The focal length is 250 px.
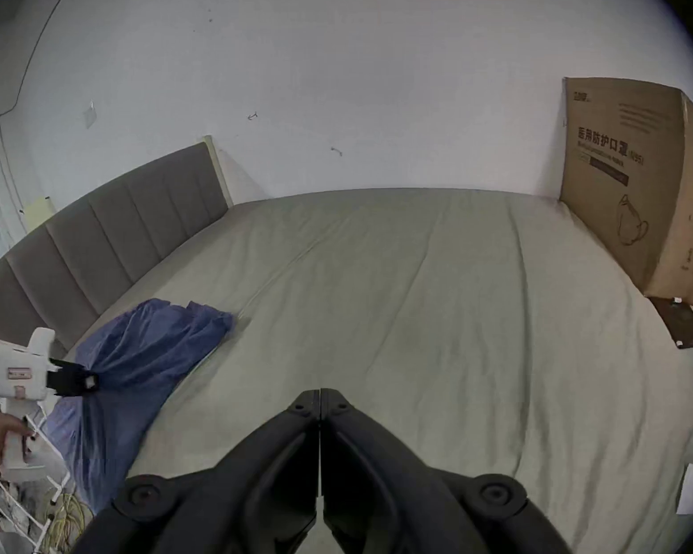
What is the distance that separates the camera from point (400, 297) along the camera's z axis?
0.427m

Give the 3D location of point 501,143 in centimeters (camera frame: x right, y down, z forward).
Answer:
(58.0, -49.0, 74.1)

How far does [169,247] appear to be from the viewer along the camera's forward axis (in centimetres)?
79.8

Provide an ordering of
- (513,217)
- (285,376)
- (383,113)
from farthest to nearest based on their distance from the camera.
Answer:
1. (383,113)
2. (513,217)
3. (285,376)

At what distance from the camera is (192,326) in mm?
409

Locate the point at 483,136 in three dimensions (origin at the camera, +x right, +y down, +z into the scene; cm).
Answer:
(50.8, -50.6, 74.9)

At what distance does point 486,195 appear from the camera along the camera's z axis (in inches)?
31.39

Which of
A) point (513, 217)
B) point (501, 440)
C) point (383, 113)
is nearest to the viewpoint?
point (501, 440)

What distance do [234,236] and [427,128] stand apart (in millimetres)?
780

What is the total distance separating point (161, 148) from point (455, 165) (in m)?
1.483

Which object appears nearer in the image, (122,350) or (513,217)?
(122,350)

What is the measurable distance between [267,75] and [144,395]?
1113mm

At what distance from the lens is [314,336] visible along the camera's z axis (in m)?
0.378

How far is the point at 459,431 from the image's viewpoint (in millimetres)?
232

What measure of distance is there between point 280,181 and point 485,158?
85.7 cm

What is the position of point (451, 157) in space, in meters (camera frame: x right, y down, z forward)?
(0.399, -0.443, 0.830)

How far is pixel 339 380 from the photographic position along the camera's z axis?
0.310 meters

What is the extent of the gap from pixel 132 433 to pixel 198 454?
14.0cm

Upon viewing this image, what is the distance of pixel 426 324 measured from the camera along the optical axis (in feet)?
1.213

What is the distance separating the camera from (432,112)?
75.1cm

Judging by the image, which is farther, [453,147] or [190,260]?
[453,147]

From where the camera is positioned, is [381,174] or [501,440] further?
[381,174]

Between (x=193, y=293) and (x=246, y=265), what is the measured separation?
15.3cm
